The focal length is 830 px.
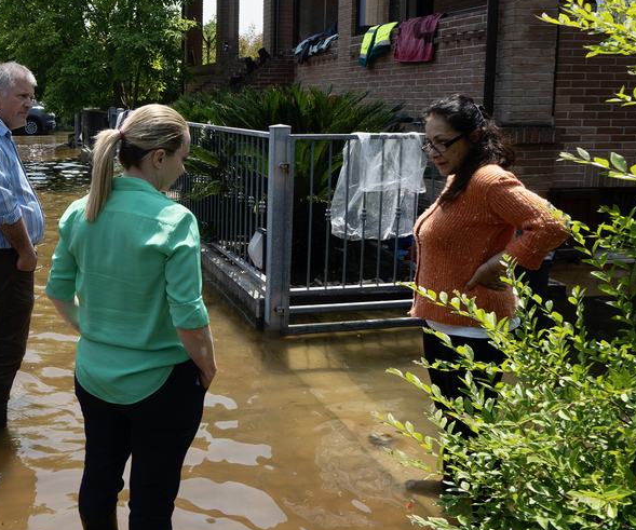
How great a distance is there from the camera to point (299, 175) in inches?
268

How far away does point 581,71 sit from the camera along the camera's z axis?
8107 millimetres

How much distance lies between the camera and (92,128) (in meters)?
23.6

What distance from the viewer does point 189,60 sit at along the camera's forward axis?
22449 millimetres

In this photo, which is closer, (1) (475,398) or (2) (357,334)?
(1) (475,398)

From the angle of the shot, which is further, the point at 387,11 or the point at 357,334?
the point at 387,11

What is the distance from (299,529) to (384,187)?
3234 millimetres

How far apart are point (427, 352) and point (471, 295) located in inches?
20.1

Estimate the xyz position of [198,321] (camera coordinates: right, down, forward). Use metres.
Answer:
(-0.39, 0.18, 2.67)

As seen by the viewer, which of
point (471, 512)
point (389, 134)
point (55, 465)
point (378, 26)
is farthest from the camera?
point (378, 26)

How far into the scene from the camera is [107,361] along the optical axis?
9.09 ft

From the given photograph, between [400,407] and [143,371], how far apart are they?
8.66ft

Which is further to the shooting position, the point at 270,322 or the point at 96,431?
the point at 270,322

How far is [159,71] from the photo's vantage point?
17938 millimetres

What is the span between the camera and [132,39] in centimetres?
1717

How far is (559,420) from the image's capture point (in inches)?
97.0

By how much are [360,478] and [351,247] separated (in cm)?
344

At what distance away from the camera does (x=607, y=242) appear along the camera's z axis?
2597 mm

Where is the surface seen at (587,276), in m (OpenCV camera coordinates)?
(2.47, 0.09, 7.93)

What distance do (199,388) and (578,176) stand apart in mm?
6393

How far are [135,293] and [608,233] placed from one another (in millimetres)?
1555

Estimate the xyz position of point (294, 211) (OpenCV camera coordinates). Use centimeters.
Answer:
(-20, -46, 694)

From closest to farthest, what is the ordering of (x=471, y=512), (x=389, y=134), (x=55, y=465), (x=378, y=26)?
(x=471, y=512), (x=55, y=465), (x=389, y=134), (x=378, y=26)
